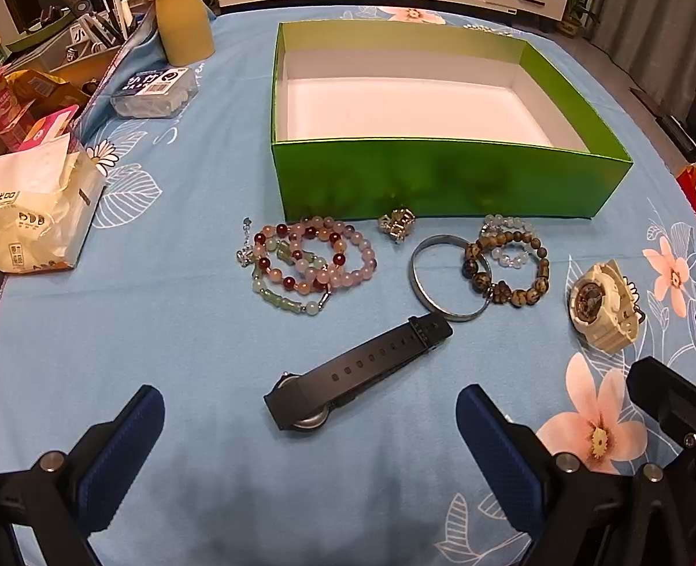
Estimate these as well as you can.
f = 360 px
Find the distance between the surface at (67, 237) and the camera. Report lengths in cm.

20.9 cm

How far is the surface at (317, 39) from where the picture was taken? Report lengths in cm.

29.5 cm

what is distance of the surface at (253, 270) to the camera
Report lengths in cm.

22.2 cm

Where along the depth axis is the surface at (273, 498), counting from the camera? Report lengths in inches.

6.4 in

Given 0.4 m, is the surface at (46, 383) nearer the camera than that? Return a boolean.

true

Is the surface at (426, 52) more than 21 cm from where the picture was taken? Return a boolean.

true

